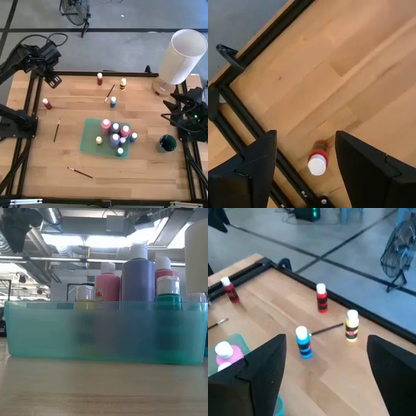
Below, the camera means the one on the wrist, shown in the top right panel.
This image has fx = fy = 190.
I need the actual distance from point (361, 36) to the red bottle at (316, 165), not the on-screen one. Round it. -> 10 in
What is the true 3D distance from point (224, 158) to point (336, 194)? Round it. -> 10 in
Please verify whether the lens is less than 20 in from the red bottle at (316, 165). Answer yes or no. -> Yes
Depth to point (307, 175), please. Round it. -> 15 in
